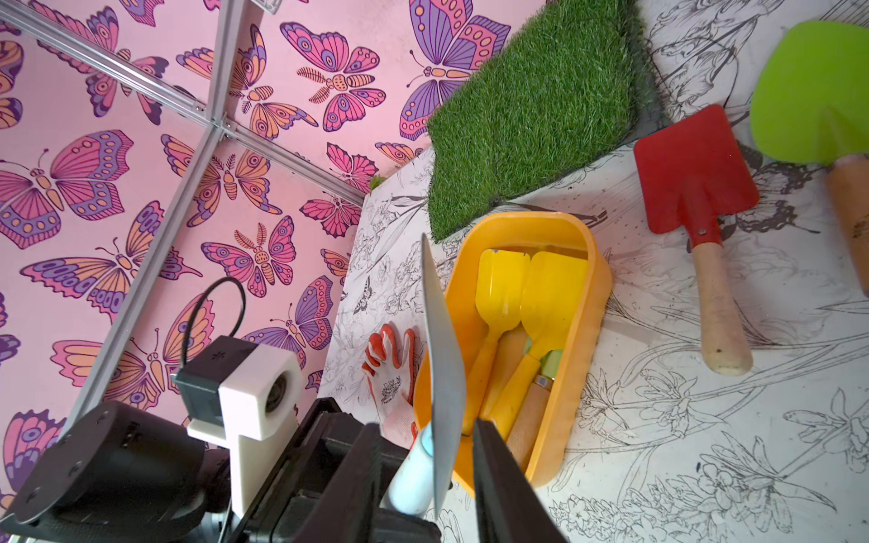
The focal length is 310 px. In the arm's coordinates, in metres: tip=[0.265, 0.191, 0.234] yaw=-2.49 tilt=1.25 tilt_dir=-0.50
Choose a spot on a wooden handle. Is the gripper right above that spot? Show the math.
Wooden handle: pixel (725, 349)
Spot straight below the gripper: (672, 467)
Gap right in the image ≈ 0.061 m
Gap up in the image ≈ 0.053 m
Image right, in the arm's axes = (cos(yaw), sin(yaw)) = (cos(-2.49), sin(-2.49)) = (-0.795, -0.606)
Image up, in the arm's axes = (-sin(yaw), cos(yaw)) = (0.606, -0.795)
Move = gap right × image right + gap up × image up = 0.061 × (-0.795, -0.606) + 0.053 × (0.606, -0.795) = (-0.016, -0.079) m
Goal = tip + move = (0.265, 0.191) + (-0.016, -0.079) = (0.249, 0.112) m
Distance to move = √((-0.016)² + (-0.079)²) = 0.081 m
Lined up (within 0.02 m)? 0.081 ≥ 0.02, so no
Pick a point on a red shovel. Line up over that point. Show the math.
Red shovel: pixel (695, 178)
Spot straight below the gripper: (672, 467)
Gap right in the image ≈ 0.092 m
Gap up in the image ≈ 0.186 m
Image right, in the arm's axes = (cos(yaw), sin(yaw)) = (cos(-2.49), sin(-2.49)) = (-0.795, -0.606)
Image up, in the arm's axes = (-sin(yaw), cos(yaw)) = (0.606, -0.795)
Move = gap right × image right + gap up × image up = 0.092 × (-0.795, -0.606) + 0.186 × (0.606, -0.795) = (0.040, -0.204) m
Goal = tip + move = (0.265, 0.191) + (0.040, -0.204) = (0.305, -0.013) m
Distance to move = √(0.040² + (-0.204)²) = 0.208 m
Lined up to begin with (within 0.02 m)? 0.208 ≥ 0.02, so no
